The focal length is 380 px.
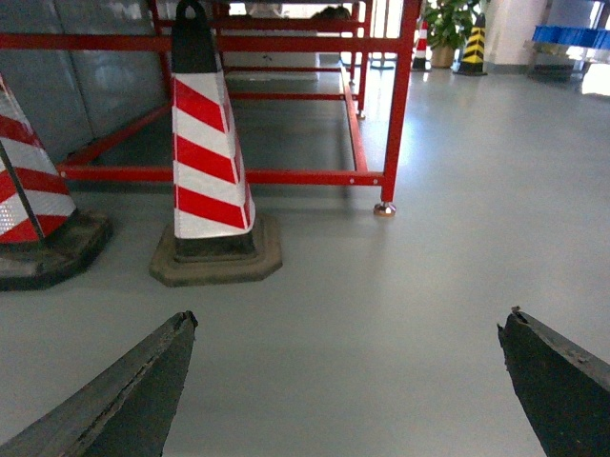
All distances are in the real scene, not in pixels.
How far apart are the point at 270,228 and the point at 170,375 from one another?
114.1 cm

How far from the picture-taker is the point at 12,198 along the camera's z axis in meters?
0.96

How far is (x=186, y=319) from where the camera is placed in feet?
0.32

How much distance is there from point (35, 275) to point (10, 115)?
408mm

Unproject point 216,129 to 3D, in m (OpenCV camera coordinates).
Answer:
(-0.233, -0.266, 0.936)

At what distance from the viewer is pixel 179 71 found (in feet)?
2.88

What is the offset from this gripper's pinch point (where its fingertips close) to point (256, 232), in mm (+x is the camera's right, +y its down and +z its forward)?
(-170, -35, 1024)

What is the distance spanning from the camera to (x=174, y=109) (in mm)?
903

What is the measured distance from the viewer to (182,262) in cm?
105.9

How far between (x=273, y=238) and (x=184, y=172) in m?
0.34

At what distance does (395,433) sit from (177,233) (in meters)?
0.72

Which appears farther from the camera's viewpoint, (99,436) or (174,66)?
(174,66)

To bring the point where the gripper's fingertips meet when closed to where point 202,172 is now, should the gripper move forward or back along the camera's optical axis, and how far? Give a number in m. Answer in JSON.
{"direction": "forward", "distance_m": 0.871}

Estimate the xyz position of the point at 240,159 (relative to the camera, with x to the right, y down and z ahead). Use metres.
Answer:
(-0.199, -0.217, 1.068)

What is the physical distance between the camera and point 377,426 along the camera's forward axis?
0.70 metres

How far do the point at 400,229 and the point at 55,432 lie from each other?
4.158 feet

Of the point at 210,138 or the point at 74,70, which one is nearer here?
the point at 210,138

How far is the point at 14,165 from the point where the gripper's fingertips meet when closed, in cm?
114.9

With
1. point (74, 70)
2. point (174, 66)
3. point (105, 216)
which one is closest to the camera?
point (174, 66)

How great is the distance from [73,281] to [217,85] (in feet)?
2.15

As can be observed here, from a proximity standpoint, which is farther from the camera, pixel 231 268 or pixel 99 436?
pixel 231 268

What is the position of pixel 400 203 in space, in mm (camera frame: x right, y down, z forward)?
(341, -129, 1461)

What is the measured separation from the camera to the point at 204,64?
87.9cm

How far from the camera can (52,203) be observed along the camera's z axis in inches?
42.02

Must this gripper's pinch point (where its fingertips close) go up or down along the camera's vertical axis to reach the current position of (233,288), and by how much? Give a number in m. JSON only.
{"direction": "down", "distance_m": 0.113}

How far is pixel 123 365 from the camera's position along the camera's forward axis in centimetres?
8.0

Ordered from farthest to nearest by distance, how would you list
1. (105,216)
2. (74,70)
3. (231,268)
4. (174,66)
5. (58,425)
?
(74,70)
(105,216)
(231,268)
(174,66)
(58,425)
